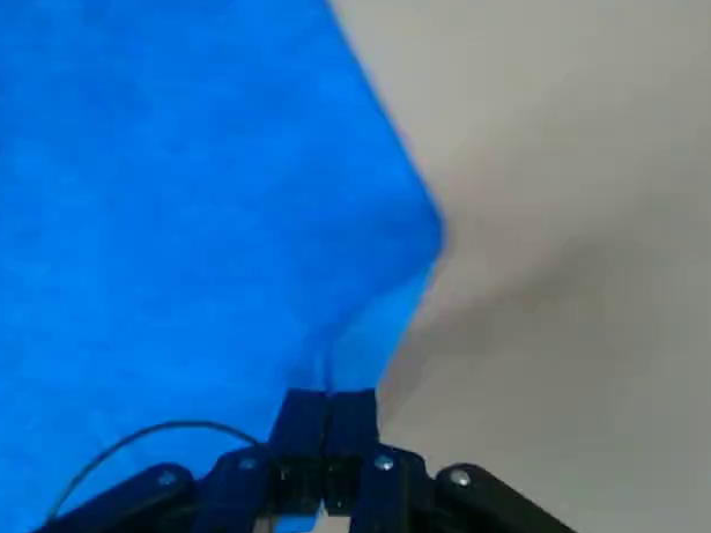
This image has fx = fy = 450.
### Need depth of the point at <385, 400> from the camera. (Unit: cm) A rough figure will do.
approx. 25 cm

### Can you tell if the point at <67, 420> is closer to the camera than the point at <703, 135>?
no

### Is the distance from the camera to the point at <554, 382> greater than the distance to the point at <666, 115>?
yes

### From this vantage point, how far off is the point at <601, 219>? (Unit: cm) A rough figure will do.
approx. 22 cm

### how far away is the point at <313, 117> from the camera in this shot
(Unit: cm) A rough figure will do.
approx. 21 cm

